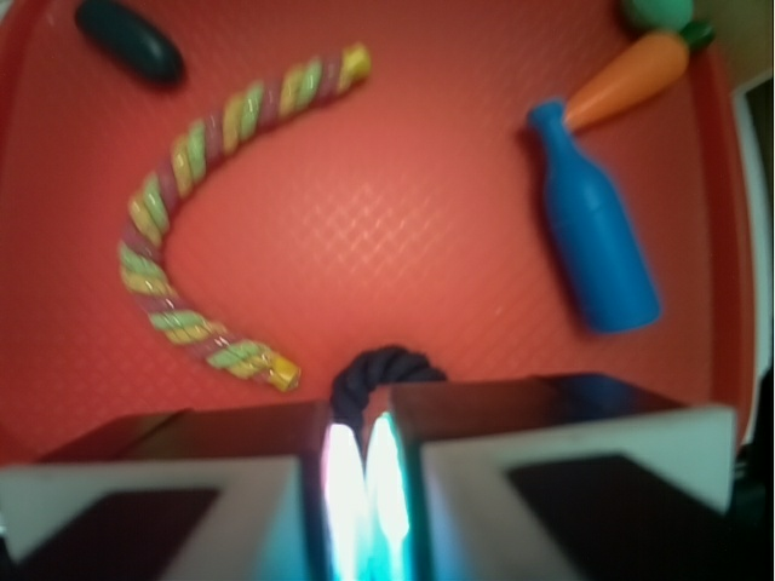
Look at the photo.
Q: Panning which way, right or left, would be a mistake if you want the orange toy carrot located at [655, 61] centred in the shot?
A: Left
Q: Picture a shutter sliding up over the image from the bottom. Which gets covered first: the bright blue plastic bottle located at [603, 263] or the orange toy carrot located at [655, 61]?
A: The bright blue plastic bottle
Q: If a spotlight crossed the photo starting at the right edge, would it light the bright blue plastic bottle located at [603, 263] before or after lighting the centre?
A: Before
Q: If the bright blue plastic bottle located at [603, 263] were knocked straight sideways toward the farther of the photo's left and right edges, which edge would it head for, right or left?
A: Left
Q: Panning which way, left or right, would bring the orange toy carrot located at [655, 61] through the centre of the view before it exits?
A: Right
